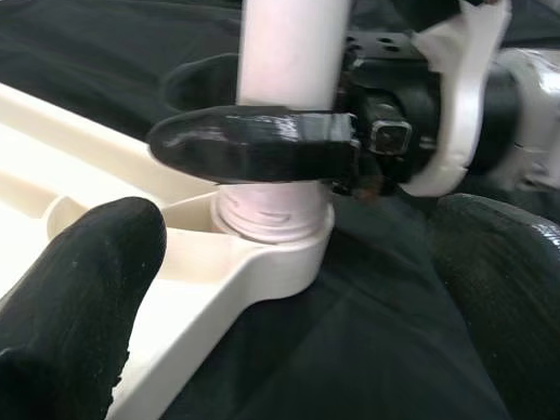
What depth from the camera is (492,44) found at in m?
0.144

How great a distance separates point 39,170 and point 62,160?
0.013 m

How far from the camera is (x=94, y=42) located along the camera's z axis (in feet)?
1.332

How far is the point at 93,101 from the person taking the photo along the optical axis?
0.327m

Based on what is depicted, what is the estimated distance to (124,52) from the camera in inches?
15.59

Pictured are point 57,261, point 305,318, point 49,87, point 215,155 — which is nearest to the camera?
point 57,261

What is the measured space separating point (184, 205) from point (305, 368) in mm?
91

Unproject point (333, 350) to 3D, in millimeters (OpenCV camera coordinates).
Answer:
(23, 62, 199)

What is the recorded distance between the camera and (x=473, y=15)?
0.140 m

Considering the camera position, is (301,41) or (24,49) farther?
(24,49)

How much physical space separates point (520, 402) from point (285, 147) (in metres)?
0.094

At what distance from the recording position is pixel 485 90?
0.167 m

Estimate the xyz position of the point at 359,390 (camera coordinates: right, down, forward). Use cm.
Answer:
(3.2, 7.3, 18.5)

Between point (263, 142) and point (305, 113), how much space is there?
20 millimetres

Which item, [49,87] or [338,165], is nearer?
[338,165]

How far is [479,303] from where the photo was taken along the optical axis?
0.084 meters

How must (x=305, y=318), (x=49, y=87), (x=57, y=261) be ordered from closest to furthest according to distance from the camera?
(x=57, y=261) → (x=305, y=318) → (x=49, y=87)

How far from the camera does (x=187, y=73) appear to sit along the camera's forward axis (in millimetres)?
186

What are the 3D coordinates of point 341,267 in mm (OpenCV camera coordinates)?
(32, 30, 237)

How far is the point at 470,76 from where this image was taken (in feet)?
0.491

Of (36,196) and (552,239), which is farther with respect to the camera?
(36,196)

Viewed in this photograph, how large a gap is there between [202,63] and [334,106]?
62 mm

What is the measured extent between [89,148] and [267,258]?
116 mm
